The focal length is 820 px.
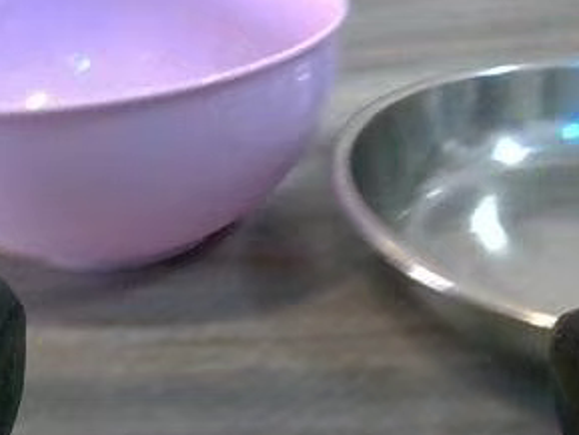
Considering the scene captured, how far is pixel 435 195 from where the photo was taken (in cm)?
24.4

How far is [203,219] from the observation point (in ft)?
0.690

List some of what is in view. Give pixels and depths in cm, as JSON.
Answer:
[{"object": "bowl", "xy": [91, 105], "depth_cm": 16.9}]

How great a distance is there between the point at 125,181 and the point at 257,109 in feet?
0.115

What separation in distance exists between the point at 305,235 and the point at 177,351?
0.061 m

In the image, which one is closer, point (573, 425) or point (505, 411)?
point (573, 425)

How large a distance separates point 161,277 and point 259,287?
0.095 feet

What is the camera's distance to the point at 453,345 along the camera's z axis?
0.642 ft

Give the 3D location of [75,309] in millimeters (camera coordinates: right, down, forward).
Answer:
(-58, 25, 217)

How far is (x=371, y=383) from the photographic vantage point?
7.30 inches

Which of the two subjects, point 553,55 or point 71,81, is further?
point 553,55

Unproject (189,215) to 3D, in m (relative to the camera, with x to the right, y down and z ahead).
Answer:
(-0.026, 0.000, 0.205)

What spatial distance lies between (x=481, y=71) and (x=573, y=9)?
0.676ft

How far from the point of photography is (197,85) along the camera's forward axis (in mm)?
176

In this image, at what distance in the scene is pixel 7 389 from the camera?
0.296 feet

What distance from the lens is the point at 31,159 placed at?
0.584 feet

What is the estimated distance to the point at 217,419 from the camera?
178mm

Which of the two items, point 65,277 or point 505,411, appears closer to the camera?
point 505,411
